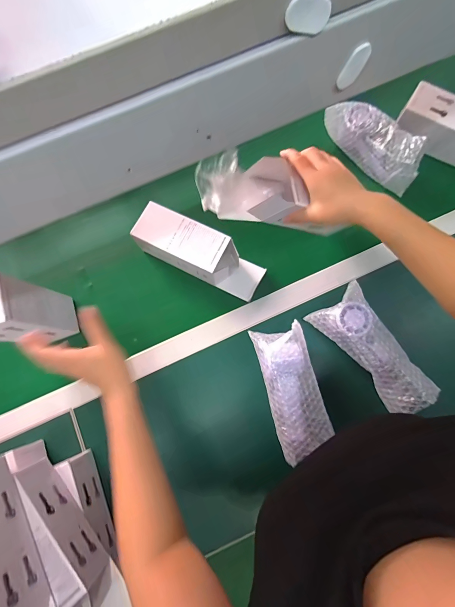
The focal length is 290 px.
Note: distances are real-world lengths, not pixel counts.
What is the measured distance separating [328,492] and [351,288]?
13.12 inches

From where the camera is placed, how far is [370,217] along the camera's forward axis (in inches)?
14.13

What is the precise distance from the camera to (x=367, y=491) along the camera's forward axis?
22.2cm

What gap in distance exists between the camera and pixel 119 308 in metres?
0.56

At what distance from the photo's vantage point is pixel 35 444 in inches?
19.00

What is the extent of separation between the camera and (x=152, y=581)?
26.1cm

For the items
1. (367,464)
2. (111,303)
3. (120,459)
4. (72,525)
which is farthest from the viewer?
(111,303)

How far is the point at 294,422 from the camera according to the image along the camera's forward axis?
439 mm

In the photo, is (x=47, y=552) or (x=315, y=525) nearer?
(x=315, y=525)

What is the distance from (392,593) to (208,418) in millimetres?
414

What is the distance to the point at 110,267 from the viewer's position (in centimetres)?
57.9

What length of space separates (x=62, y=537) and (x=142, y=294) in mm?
370

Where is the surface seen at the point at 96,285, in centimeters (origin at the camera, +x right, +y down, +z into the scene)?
(-25.2, -3.5, 56.6)

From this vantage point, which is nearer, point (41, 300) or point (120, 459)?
point (120, 459)

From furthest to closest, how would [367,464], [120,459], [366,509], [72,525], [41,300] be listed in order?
[41,300], [72,525], [120,459], [367,464], [366,509]

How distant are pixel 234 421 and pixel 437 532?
1.338 ft

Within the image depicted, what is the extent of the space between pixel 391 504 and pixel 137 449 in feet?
0.87

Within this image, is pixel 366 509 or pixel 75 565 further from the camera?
pixel 75 565

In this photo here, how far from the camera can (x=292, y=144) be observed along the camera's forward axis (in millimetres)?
631

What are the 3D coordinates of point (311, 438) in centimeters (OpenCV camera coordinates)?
(12.5, 20.1, 43.5)

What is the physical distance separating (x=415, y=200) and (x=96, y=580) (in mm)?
823

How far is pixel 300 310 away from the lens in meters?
0.55

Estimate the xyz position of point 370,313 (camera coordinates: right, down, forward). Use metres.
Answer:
(0.229, 0.015, 0.468)
